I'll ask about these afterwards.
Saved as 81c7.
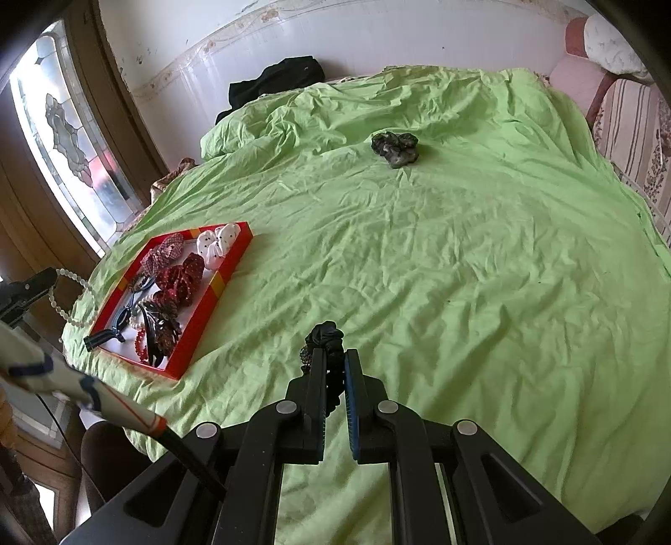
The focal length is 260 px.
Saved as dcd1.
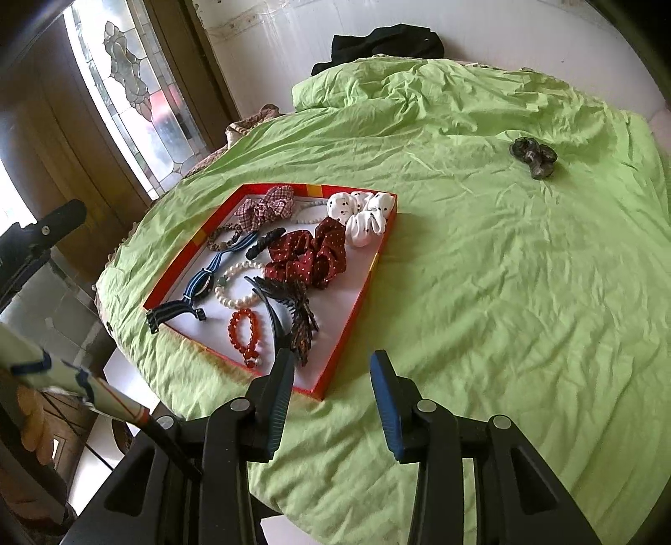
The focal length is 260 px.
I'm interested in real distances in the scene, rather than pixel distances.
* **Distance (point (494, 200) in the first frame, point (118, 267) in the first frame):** 30.5 inches
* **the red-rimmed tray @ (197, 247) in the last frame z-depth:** 13.8 inches
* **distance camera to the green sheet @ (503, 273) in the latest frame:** 9.5 inches
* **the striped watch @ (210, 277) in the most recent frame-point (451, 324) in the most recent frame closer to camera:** point (451, 324) in the most recent frame
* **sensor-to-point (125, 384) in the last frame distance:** 20.9 inches
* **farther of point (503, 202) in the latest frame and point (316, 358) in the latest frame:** point (503, 202) in the latest frame
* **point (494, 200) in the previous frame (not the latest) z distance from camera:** 12.9 inches
